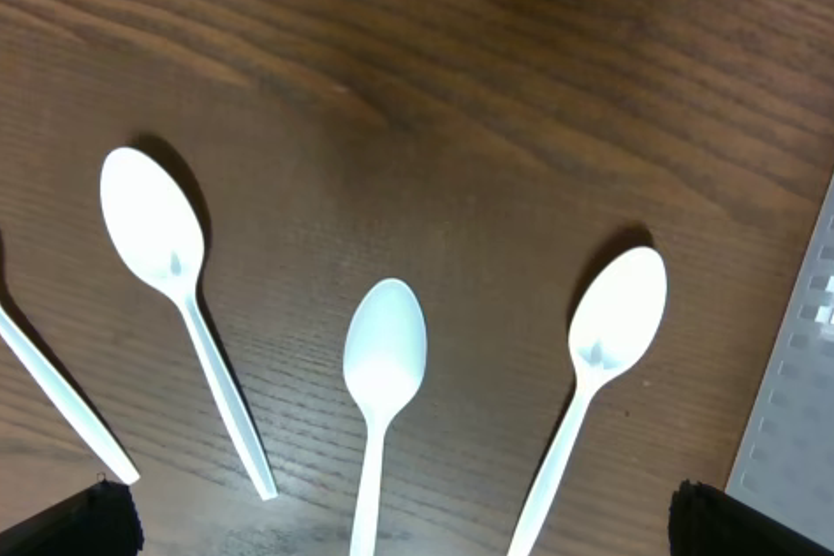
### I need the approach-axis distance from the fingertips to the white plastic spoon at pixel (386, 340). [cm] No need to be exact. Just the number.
16

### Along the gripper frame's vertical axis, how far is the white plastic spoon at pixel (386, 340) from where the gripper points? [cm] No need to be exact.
5 down

